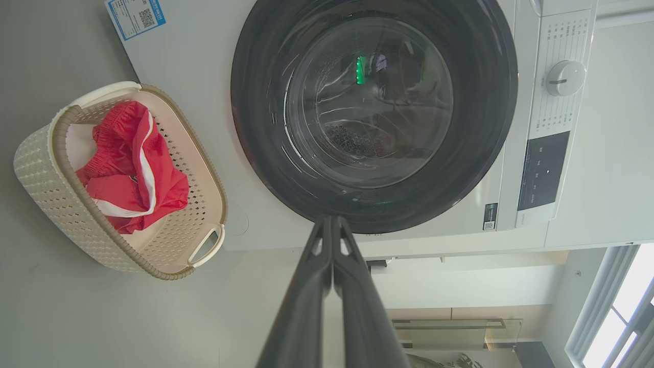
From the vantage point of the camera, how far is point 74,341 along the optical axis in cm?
30.7

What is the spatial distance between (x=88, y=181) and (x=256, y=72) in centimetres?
26.8

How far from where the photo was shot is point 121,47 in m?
0.412

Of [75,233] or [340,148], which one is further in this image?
[340,148]

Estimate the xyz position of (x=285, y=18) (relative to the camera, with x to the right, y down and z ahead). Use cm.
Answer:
(-5.7, -21.9, 33.8)

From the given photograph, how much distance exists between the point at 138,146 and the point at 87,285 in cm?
21.1

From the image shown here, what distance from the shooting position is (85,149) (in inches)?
12.76

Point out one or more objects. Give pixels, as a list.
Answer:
- control knob (565, 78)

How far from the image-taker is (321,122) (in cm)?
41.9

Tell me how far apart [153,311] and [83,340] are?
122mm

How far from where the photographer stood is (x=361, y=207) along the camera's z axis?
0.449m

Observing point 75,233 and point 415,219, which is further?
point 415,219

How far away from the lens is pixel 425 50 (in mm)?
349

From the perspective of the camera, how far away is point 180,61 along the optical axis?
14.61 inches

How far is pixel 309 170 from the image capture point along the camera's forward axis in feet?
1.478

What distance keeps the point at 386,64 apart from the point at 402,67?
0.025 metres

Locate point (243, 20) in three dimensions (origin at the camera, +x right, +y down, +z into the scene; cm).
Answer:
(-11.5, -21.7, 33.9)
